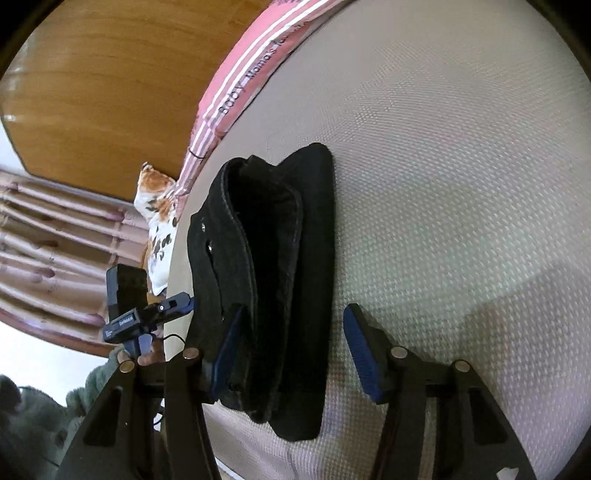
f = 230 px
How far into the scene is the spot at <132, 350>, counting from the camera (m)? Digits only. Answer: 0.244
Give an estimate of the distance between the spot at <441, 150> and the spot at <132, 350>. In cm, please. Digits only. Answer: 39.7
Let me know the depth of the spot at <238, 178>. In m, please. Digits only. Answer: 0.125
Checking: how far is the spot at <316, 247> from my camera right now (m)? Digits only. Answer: 0.133
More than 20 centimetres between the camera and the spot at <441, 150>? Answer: no
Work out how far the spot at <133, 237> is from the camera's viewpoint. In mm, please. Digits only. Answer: 1118
